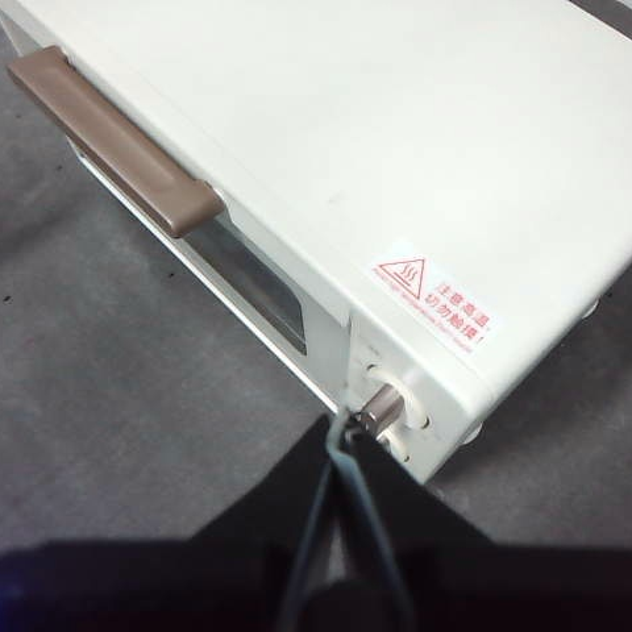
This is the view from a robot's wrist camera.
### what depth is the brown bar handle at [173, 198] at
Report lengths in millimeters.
256 mm

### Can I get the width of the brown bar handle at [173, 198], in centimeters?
2.4 cm

